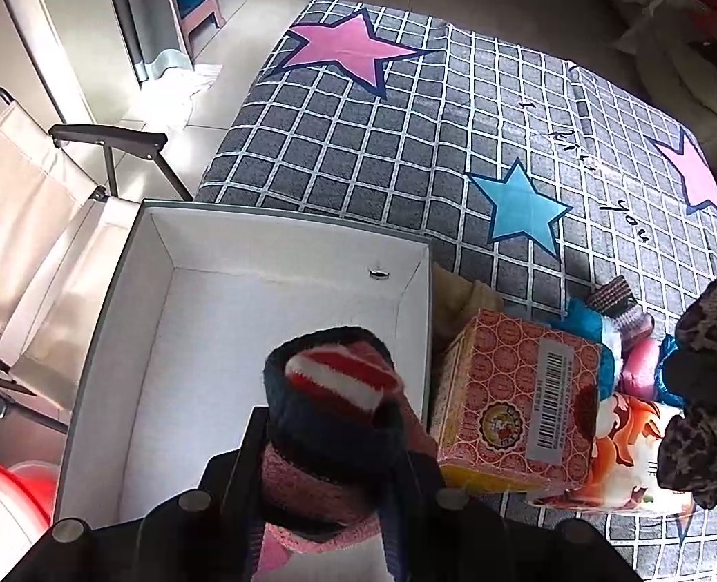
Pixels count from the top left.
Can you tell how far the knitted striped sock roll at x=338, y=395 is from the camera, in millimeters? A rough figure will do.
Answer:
92
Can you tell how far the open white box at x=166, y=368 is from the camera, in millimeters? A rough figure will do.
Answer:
313
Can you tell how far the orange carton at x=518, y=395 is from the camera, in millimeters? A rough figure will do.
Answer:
189
